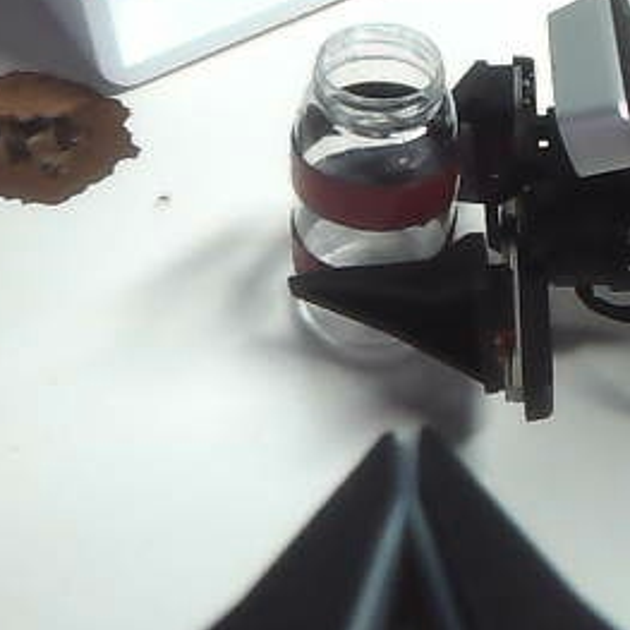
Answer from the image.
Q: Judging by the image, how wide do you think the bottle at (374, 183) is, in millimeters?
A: 55 millimeters
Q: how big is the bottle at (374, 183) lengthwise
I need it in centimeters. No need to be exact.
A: 9 centimeters
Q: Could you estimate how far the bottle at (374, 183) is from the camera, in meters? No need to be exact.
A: 0.37 meters
